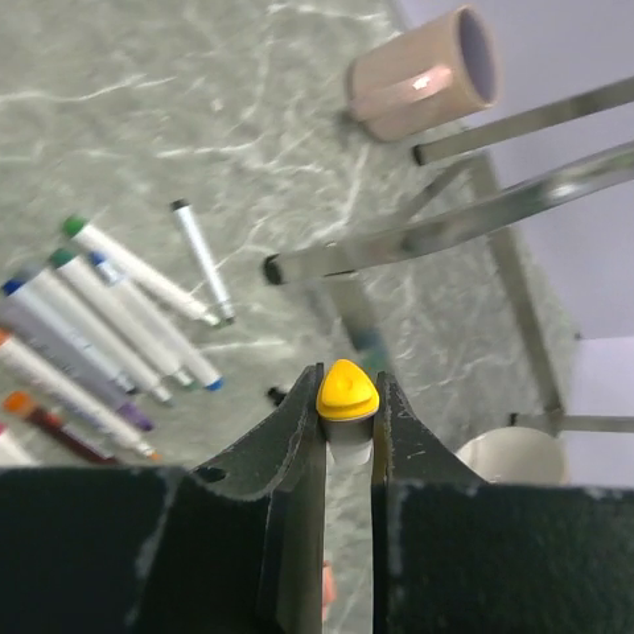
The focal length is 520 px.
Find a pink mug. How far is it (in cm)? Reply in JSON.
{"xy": [422, 73], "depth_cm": 42.8}
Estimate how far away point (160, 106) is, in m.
0.330
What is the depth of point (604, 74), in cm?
58.4
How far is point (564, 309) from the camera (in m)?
0.955
